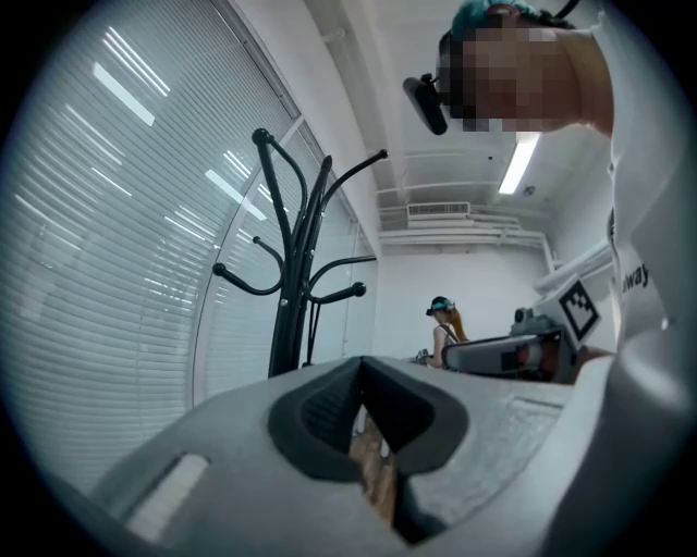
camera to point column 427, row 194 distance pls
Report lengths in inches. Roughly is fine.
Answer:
about 94 inches
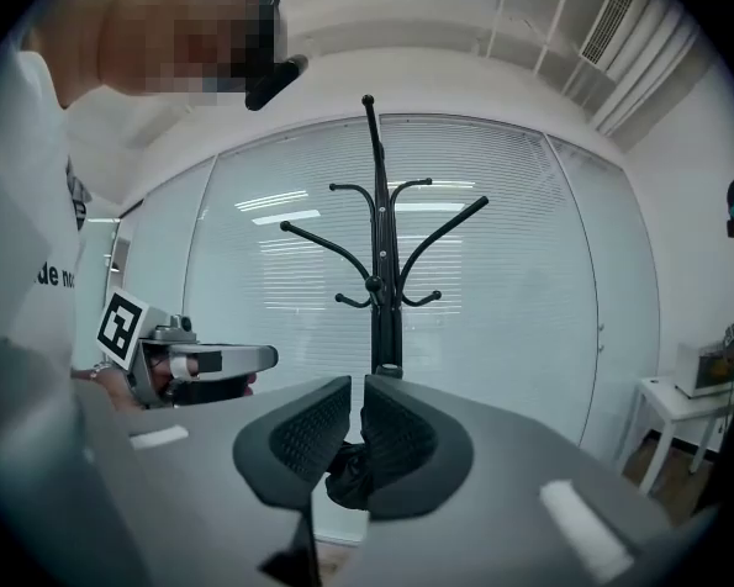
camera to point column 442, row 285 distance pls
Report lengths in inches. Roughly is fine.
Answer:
about 27 inches
